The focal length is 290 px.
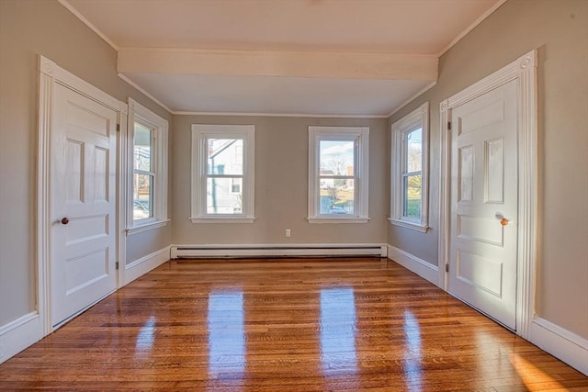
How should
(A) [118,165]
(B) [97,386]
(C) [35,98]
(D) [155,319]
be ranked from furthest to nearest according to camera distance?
(A) [118,165] → (D) [155,319] → (C) [35,98] → (B) [97,386]

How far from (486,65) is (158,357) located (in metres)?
3.34

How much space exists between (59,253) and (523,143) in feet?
11.7

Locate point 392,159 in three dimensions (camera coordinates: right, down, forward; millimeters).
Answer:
(1504, -560, 4352)

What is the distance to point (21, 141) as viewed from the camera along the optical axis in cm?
189

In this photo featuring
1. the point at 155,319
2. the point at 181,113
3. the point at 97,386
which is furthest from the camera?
the point at 181,113

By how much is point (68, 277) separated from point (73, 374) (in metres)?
0.95

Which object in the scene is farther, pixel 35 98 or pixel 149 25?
pixel 149 25

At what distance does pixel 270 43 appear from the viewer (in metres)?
2.90

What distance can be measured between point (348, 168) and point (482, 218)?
241 centimetres

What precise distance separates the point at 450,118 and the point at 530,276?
163 centimetres

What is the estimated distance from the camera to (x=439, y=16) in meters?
2.45

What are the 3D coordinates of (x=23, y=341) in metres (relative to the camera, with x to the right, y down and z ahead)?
(-1.78, 0.96, 1.88)

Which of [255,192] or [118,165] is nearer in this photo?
[118,165]

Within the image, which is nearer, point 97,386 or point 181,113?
point 97,386

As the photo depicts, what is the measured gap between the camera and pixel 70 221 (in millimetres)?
2332

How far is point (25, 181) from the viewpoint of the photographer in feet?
6.32

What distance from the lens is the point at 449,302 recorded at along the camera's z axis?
2.71 meters

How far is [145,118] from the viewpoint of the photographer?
142 inches

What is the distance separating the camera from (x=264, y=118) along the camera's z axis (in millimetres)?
4496

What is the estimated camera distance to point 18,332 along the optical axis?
1855 millimetres

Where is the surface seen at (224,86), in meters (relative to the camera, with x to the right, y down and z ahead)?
(-0.81, -1.28, 3.35)

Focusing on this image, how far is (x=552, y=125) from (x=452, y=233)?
1.32m
